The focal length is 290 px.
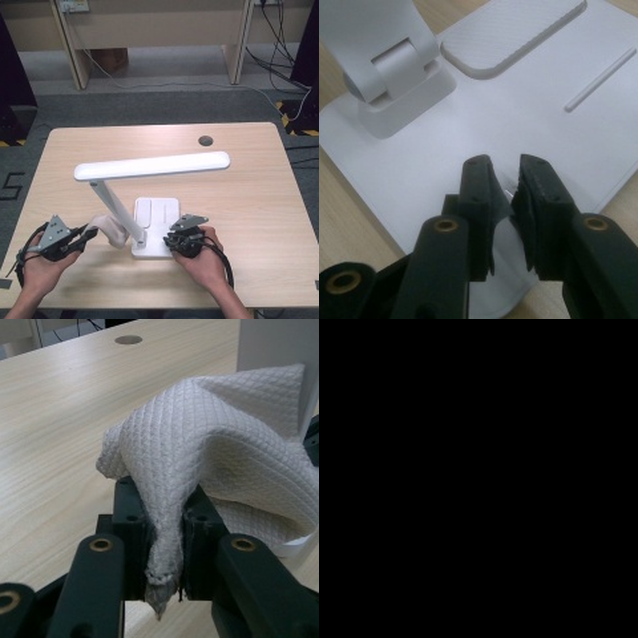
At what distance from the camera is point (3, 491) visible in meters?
0.227

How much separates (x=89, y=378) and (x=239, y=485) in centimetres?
33.3

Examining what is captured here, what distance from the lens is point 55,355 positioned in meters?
0.453

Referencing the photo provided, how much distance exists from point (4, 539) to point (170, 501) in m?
0.160

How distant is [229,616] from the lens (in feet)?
0.237

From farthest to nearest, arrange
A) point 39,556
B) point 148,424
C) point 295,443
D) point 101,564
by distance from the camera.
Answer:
point 39,556 → point 295,443 → point 148,424 → point 101,564

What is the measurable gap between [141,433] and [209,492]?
43mm

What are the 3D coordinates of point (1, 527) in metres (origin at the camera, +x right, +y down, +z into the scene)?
(-0.115, 0.036, 0.200)

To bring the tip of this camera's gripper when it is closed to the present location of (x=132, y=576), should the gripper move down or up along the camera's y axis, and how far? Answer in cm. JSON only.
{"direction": "down", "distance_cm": 2.1}

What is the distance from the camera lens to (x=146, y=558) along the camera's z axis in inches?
3.29

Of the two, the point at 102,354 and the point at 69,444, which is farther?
the point at 102,354

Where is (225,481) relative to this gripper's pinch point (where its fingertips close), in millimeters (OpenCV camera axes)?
(26, -5, 1)

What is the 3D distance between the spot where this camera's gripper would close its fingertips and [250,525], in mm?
53

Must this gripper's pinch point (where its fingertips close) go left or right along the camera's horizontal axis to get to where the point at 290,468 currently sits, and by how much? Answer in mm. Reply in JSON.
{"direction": "right", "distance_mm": 46}

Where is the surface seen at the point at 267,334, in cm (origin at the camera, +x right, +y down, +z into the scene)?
(4.4, -5.9, 12.1)

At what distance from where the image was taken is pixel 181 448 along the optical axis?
90mm

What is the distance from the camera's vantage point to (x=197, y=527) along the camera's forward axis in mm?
77

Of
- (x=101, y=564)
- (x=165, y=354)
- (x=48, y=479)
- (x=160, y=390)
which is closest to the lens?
(x=101, y=564)

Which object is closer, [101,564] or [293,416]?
[101,564]

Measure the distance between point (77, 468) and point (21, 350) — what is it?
6.107 feet

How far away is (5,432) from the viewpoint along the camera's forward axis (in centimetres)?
28.9

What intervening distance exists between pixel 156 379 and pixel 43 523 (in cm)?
25.9

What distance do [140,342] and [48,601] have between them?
51.0 centimetres

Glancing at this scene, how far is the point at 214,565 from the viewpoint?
8.0cm

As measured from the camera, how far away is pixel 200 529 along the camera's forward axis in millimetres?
77

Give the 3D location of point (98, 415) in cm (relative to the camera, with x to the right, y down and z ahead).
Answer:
(-6.8, -7.1, 31.8)

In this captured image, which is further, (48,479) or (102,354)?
(102,354)
